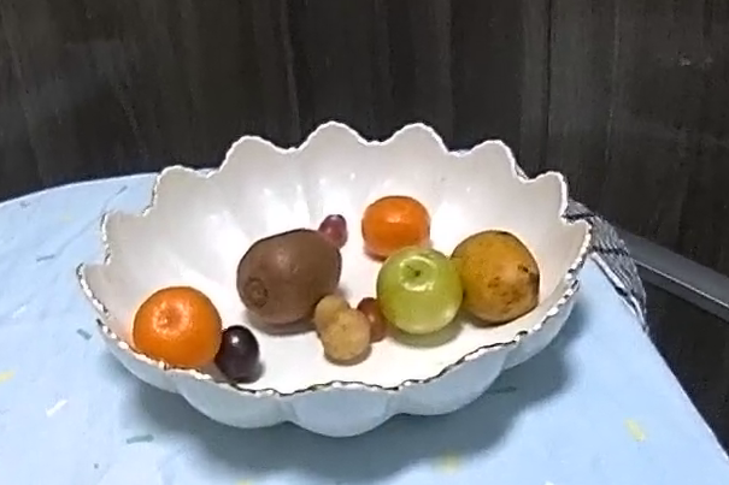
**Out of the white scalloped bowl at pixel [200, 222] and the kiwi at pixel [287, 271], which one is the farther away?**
white scalloped bowl

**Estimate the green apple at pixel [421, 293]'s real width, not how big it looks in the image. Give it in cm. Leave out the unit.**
4.6

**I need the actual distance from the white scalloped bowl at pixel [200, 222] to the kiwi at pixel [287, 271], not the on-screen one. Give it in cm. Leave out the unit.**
11.4

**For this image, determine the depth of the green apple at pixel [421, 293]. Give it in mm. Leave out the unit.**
396

